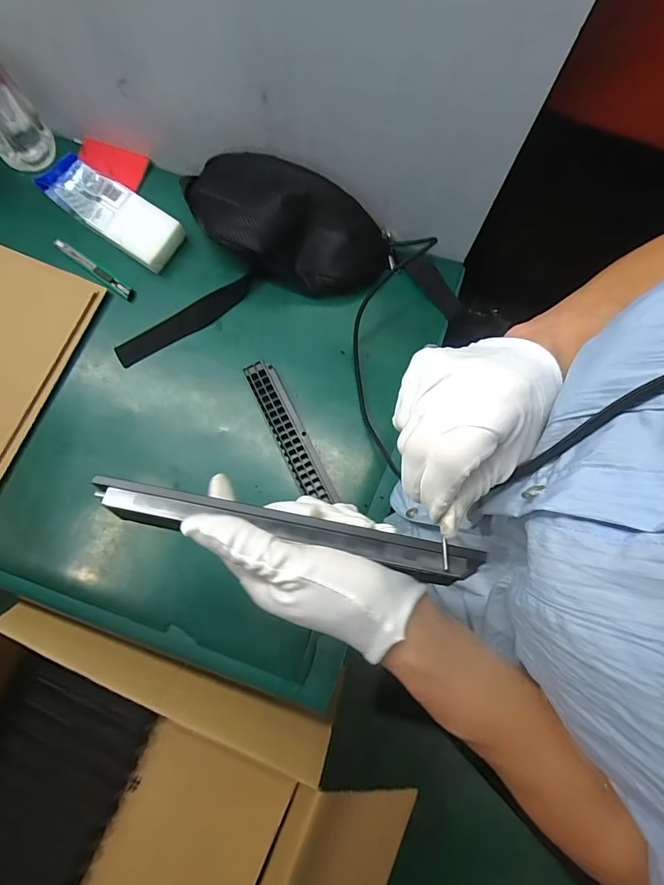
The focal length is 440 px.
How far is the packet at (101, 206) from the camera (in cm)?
59.0
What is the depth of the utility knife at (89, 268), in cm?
60.4
